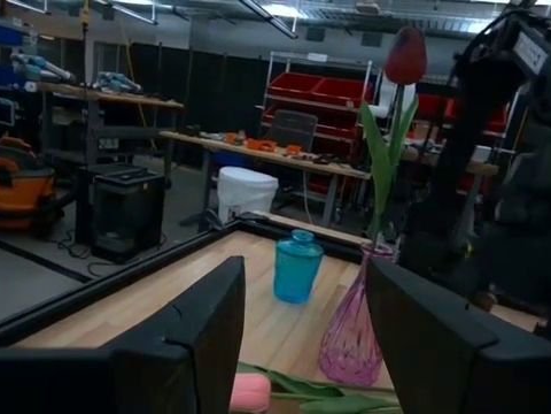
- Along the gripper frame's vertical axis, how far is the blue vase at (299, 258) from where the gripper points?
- down: 0.184 metres
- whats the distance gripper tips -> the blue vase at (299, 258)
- 0.411 metres
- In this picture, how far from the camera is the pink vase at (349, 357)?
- 0.396 metres
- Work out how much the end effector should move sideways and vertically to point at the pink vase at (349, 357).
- right: 0.069 metres, down: 0.227 metres
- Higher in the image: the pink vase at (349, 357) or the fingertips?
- the fingertips
